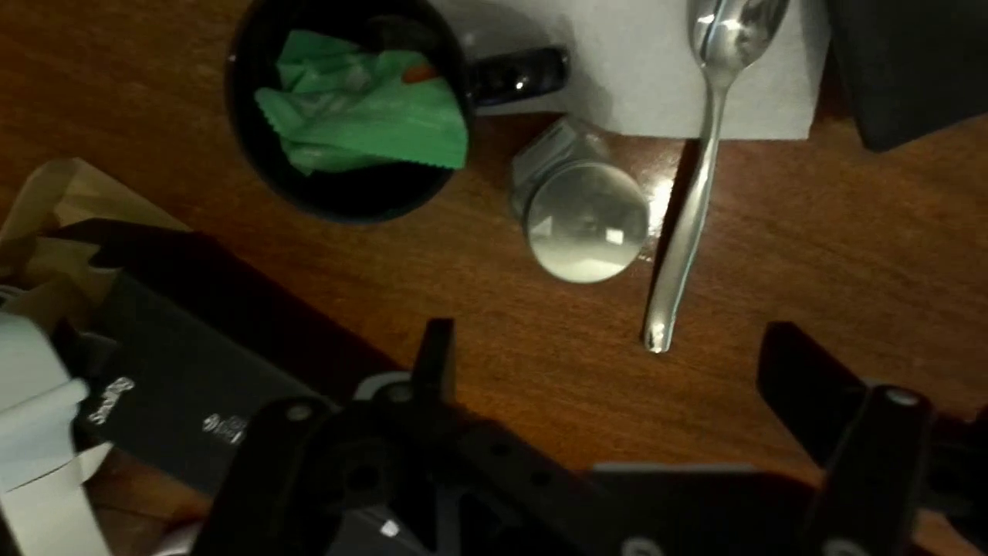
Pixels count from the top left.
- What is the length of the green wrapper at its widest or tallest, whichever is longer (mm)? A rough figure will do. Just the number.
= 71
- I'm curious how wide the green wrapper is. Use mm. A rough figure will do. Just the number.
= 47
- If I'm looking through this camera, how far away is the spoon (mm)? A rough figure will do. Just the number.
= 291
